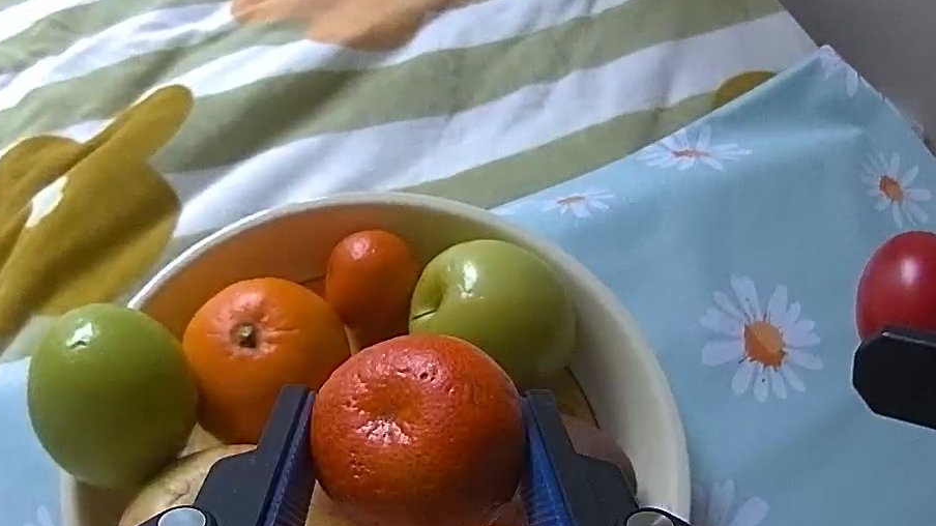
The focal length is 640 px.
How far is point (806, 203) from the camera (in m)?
0.285
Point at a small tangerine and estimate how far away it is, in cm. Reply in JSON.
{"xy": [374, 278], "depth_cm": 21.6}
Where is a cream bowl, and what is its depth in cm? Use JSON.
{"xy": [662, 428], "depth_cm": 18.9}
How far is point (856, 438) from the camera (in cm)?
21.6
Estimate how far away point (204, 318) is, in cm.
19.3
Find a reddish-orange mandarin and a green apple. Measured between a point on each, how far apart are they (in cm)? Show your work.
Reddish-orange mandarin: at (418, 438), depth: about 9.7 cm
Green apple: at (493, 305), depth: about 19.0 cm
Offset in the image plane: about 2.5 cm
Depth offset = 19.0 - 9.7 = 9.3 cm
Straight-line distance = sqrt(offset in the image plane^2 + depth offset^2) = sqrt(2.5^2 + 9.3^2) = 9.6 cm
